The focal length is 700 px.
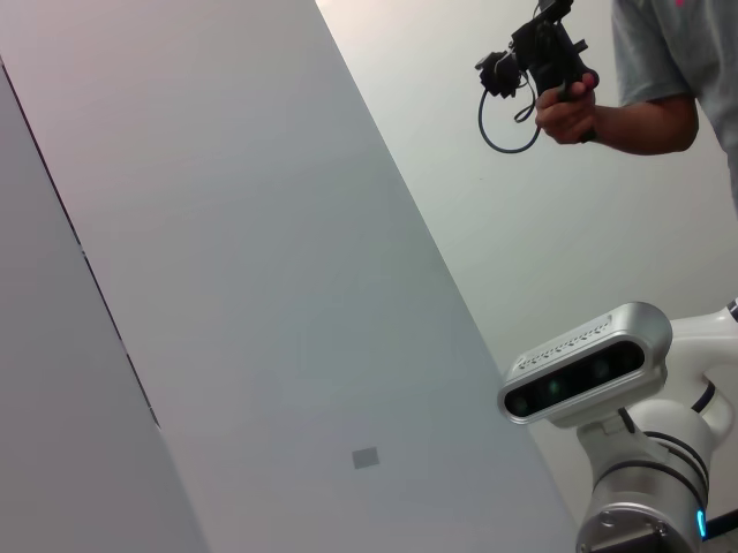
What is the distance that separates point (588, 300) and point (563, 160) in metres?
0.46

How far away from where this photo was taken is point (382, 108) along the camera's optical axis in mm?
2577

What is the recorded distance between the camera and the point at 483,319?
8.024 feet

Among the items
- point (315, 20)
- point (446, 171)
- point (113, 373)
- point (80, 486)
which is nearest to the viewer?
point (80, 486)

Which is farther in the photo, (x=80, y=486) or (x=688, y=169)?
(x=688, y=169)

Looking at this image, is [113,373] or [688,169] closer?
[113,373]

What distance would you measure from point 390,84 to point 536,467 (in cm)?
193.2

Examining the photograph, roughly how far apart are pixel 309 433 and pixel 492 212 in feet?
5.59

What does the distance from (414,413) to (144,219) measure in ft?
1.33

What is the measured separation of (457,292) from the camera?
2.980ft

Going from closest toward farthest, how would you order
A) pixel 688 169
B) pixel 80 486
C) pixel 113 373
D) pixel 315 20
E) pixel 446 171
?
1. pixel 80 486
2. pixel 113 373
3. pixel 315 20
4. pixel 688 169
5. pixel 446 171

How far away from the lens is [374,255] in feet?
2.94

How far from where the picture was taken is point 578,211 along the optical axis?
7.477 feet

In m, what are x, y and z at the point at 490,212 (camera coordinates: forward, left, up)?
(2.410, -0.443, 0.230)

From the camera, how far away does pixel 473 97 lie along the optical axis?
2.42m

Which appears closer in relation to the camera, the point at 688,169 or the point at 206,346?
the point at 206,346

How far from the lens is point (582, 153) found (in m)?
2.26

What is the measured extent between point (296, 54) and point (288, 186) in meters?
0.18

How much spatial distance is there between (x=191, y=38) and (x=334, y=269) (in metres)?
0.35

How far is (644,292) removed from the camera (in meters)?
2.21

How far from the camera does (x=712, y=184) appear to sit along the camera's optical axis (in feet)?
6.90

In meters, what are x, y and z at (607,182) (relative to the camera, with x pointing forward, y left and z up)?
(2.236, -0.777, 0.307)

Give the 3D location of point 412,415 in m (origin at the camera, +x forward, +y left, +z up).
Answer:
(0.861, -0.062, -0.167)
